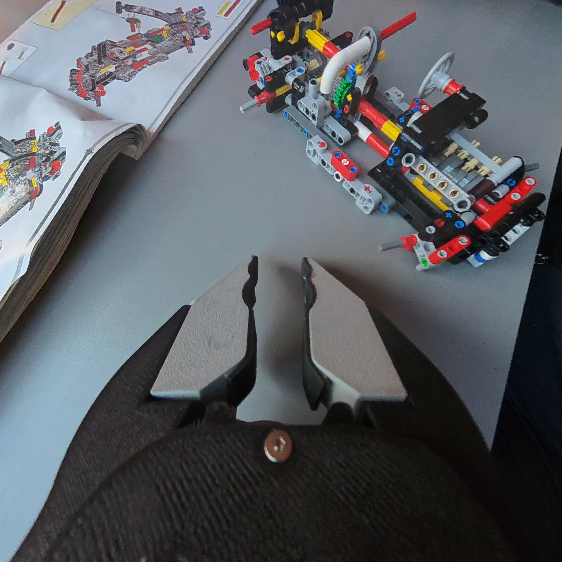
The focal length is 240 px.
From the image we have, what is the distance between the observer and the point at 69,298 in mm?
157

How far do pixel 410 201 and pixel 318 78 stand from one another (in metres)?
0.124

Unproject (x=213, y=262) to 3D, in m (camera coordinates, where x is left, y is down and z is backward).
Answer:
(0.047, -0.013, -0.164)

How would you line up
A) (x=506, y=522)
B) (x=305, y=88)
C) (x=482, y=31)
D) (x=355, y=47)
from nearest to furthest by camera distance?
(x=506, y=522) → (x=355, y=47) → (x=305, y=88) → (x=482, y=31)

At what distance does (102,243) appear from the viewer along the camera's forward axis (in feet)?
0.553

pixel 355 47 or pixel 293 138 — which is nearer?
pixel 355 47

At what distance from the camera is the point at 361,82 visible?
0.524 feet

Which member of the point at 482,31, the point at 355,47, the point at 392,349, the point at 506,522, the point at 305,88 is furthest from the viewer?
the point at 482,31

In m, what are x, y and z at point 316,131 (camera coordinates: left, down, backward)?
(-0.028, -0.116, -0.183)

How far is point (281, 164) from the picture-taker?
0.188 metres

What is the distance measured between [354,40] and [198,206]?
0.229 meters

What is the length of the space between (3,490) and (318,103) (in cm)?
30.0

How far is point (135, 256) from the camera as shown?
0.166m

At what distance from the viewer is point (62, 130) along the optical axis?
16.8 cm

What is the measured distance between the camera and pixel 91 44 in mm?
223

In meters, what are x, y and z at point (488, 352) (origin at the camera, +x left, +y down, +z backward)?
(-0.128, 0.044, -0.145)

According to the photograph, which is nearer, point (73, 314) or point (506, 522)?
point (506, 522)

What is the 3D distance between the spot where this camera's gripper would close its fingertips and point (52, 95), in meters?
0.224

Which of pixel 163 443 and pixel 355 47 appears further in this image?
pixel 355 47

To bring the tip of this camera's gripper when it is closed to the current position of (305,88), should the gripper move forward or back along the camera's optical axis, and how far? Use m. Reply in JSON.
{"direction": "forward", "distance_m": 0.030}

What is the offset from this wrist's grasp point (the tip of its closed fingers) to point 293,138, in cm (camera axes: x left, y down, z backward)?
(-1.0, -10.3, -4.4)

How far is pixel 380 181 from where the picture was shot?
0.170m

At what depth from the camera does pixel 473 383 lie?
5.52 inches

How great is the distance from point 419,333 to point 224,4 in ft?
1.187

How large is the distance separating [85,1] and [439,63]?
0.353 meters

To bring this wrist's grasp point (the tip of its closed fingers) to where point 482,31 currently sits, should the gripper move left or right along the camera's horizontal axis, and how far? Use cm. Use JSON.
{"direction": "right", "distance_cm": 19.8}

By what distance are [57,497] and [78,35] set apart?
1.197 feet
